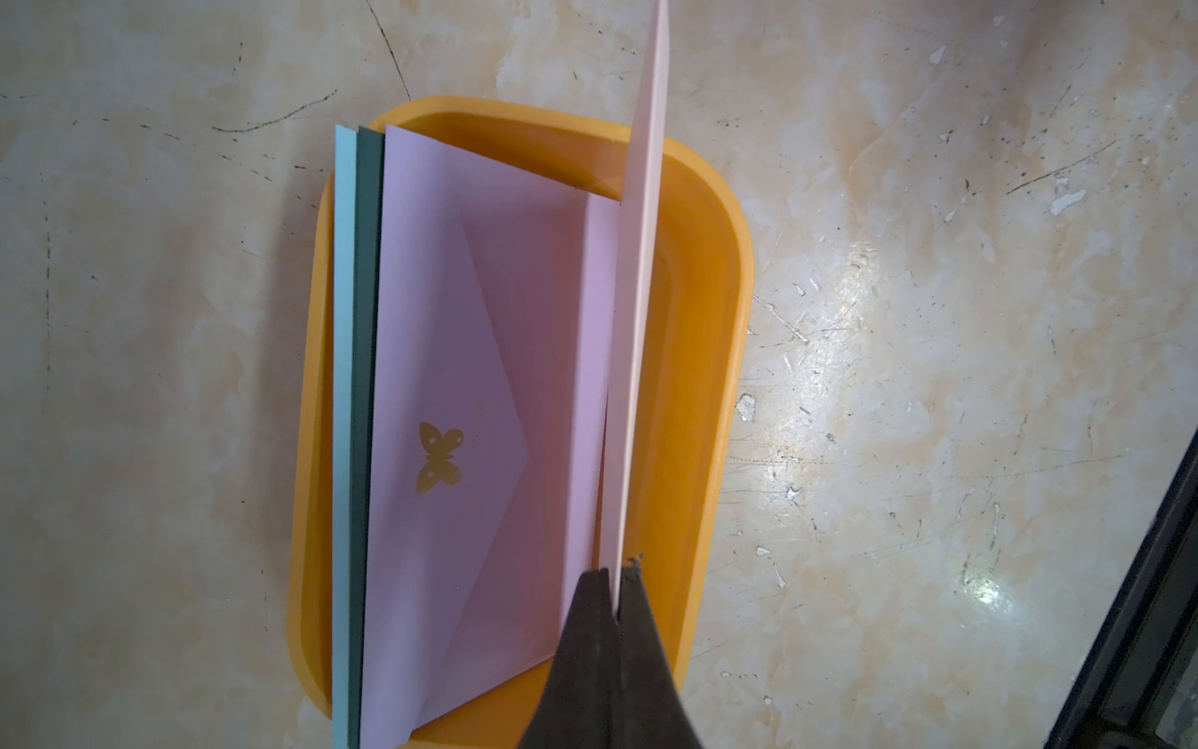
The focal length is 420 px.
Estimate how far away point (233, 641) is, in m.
0.232
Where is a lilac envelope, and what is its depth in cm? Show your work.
Location: (447, 450)
Opposite edges: (372, 441), (525, 447)
Apparent size = sqrt((525 - 372)**2 + (447 - 441)**2) = 153 px
Physical size ~ 5.8 cm
Distance = focal length * physical size / apparent size = 420 * 5.8 / 153 = 15.9 cm
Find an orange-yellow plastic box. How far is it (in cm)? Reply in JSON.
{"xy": [667, 443], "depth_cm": 21.4}
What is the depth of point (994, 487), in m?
0.247
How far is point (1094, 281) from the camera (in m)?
0.237
